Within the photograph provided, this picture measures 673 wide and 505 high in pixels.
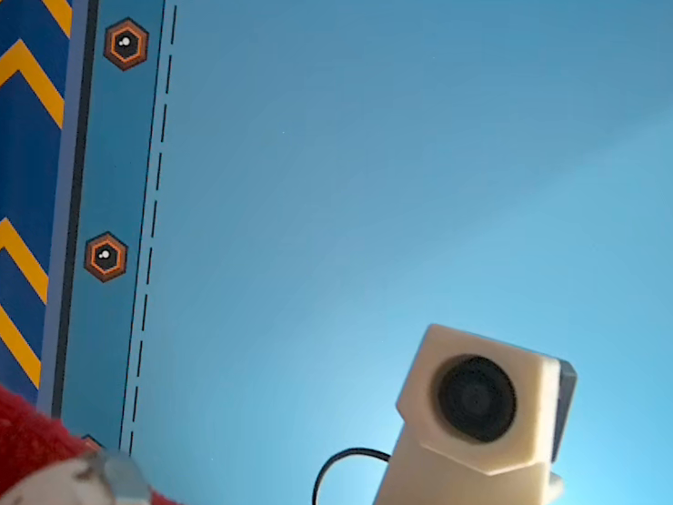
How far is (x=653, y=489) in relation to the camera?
2.295 ft

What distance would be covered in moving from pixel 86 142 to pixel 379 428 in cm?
39.4

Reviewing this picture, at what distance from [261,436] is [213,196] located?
0.756ft

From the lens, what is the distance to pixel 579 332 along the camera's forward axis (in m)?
0.672

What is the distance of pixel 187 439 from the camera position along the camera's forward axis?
604 mm

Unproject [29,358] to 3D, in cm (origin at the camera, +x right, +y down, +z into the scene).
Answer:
(-31.0, 10.2, 56.4)

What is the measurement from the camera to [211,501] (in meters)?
0.613

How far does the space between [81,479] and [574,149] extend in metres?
0.646

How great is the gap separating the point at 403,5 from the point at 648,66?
0.759ft

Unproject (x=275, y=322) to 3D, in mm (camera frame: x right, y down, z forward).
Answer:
(-66, 65, 613)

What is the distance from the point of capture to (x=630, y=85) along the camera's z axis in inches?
26.07

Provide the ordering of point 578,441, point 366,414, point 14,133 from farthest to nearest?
1. point 578,441
2. point 366,414
3. point 14,133

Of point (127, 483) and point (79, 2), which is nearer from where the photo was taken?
point (127, 483)

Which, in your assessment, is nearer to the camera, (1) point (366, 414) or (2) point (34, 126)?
(2) point (34, 126)

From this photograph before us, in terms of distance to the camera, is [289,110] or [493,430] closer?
[493,430]

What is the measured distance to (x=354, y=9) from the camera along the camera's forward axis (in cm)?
60.5

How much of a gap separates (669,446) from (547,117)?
0.320 metres

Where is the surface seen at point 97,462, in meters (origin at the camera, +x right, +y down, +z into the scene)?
(-0.030, 0.025, 0.072)

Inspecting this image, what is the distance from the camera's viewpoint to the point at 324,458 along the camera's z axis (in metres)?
0.633

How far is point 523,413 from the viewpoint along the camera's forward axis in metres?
0.175

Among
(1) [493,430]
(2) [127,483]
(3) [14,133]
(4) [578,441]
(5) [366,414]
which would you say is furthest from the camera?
(4) [578,441]

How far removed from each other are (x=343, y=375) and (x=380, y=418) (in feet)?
0.178

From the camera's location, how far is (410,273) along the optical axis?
2.085ft
